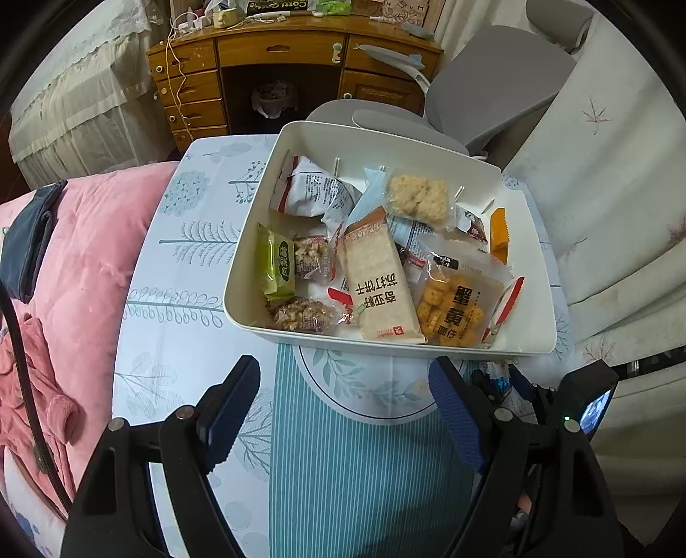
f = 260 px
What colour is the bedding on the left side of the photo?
Pink
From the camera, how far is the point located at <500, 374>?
around 25.6 centimetres
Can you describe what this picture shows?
A gripper's two dark jaws point towards a white tray of packaged snacks on a table with a leaf-patterned cover, with a bed, a wooden desk and a grey chair around it.
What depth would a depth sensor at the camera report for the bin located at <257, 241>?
around 23.3 centimetres
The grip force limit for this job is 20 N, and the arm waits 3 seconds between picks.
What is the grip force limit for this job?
The grip force limit is 20 N.
